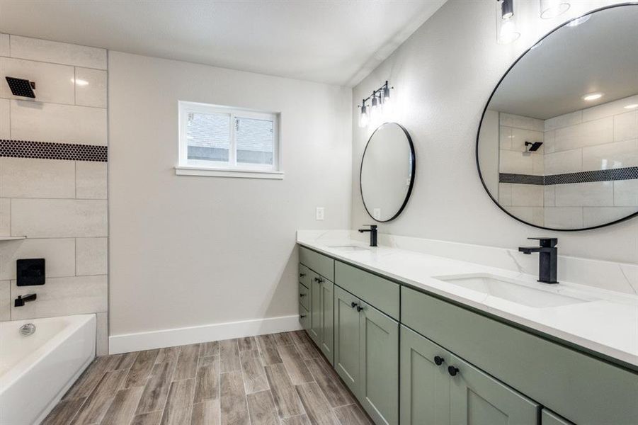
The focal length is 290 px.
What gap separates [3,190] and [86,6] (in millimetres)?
1411

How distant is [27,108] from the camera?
2.11 m

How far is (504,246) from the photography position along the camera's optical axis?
1.40 meters

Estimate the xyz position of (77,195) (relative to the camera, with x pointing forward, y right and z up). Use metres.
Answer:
(2.22, -1.86, 0.13)

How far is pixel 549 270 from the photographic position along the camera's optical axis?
1.13 m

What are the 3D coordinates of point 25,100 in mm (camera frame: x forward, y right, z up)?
(2109, -2142, 820)

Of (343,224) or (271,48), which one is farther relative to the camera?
(343,224)

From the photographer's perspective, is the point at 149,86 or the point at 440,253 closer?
the point at 440,253

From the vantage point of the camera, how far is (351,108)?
2947mm

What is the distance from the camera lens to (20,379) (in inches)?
54.3

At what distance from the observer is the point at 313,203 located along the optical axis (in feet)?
9.25

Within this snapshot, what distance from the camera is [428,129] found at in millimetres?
1901

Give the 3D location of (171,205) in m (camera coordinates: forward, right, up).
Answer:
(2.44, -1.24, 0.06)

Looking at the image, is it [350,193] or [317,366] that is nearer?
[317,366]

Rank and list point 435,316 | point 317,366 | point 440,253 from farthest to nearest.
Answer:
point 317,366 > point 440,253 > point 435,316

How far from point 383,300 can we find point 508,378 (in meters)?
0.61

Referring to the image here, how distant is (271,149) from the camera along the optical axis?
2.79 meters

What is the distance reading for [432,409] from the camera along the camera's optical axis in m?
1.06

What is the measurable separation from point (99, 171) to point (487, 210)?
2718mm

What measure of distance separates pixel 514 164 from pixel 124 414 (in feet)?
7.94

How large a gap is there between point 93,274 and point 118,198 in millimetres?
616

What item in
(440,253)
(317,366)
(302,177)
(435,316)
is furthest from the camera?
(302,177)

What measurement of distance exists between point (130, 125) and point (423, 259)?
8.01 feet
